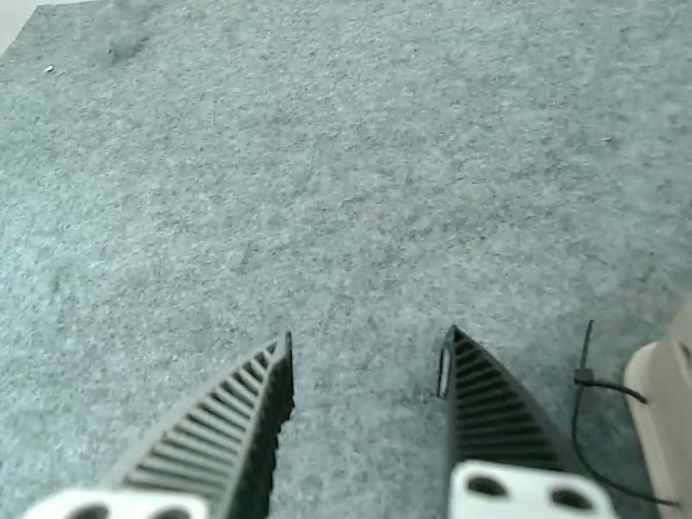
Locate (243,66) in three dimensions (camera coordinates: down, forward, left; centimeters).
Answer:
(-13.1, 33.3, 6.8)

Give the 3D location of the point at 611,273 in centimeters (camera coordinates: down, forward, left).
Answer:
(0.6, 20.0, -10.9)

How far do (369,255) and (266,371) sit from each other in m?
0.12

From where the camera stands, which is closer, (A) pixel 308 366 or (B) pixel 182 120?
(A) pixel 308 366

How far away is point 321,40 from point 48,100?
8.27 inches

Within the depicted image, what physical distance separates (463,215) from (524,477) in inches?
6.53

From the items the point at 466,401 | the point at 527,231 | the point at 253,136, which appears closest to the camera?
the point at 466,401

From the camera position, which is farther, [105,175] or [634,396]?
[105,175]

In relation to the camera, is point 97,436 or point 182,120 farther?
point 182,120

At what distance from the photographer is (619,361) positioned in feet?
0.59

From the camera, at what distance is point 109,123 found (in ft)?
1.08

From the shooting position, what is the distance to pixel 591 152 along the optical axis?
234mm

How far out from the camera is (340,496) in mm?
175

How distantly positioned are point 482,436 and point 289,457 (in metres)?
0.12

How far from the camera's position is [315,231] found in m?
0.24

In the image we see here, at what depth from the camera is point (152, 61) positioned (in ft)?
1.19

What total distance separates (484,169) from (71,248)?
8.95 inches

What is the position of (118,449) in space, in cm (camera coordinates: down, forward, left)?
(7.9, 20.4, 9.4)

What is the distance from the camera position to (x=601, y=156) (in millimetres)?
232

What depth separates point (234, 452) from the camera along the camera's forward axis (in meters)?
0.09

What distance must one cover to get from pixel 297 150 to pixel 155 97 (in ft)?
0.42

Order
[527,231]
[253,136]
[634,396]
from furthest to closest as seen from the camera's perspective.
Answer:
1. [253,136]
2. [527,231]
3. [634,396]

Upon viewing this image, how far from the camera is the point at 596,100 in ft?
0.82
